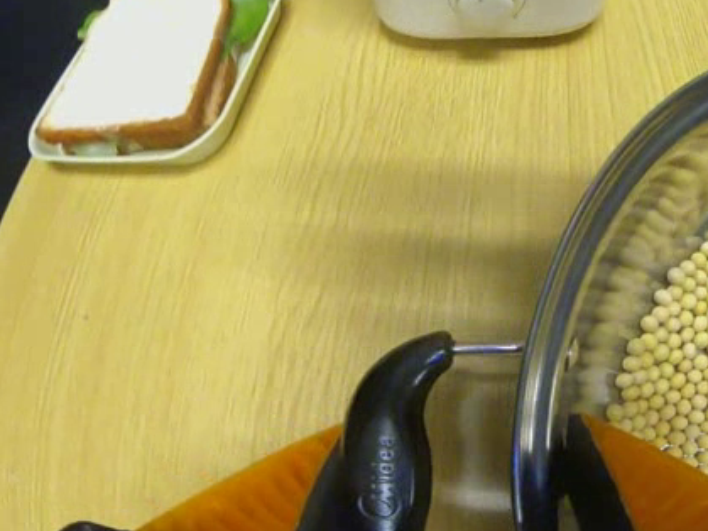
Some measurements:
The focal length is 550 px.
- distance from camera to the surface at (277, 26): 27.5 cm
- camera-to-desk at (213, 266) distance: 22.2 cm
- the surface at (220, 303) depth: 21.4 cm
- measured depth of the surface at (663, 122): 12.3 cm
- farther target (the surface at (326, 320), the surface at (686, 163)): The surface at (326, 320)
